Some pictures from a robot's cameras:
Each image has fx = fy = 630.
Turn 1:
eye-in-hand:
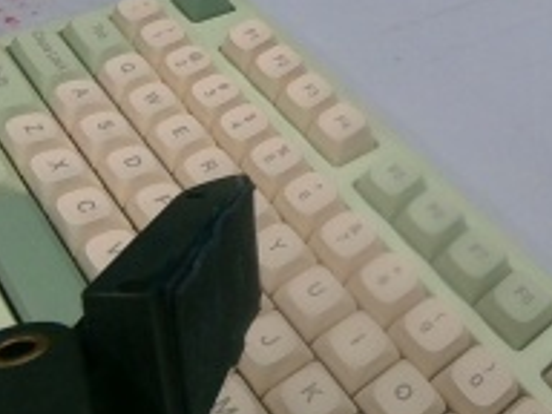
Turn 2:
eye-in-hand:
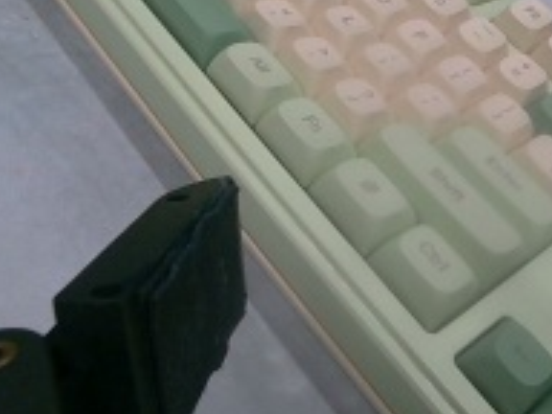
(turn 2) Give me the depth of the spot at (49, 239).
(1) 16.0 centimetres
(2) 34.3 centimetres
1
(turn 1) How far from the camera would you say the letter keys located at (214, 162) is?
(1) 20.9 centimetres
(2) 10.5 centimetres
1
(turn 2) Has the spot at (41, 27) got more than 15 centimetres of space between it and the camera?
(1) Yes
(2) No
1
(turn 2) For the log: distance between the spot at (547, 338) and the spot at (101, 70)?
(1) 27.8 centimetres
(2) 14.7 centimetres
2
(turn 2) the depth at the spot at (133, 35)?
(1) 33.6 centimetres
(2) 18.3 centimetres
2
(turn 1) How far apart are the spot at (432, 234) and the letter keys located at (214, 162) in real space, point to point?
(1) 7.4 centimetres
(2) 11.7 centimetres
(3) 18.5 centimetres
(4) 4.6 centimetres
1
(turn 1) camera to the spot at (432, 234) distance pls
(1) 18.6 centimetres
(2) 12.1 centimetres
1
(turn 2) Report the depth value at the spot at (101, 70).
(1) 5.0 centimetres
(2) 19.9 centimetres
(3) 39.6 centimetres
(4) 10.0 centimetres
2
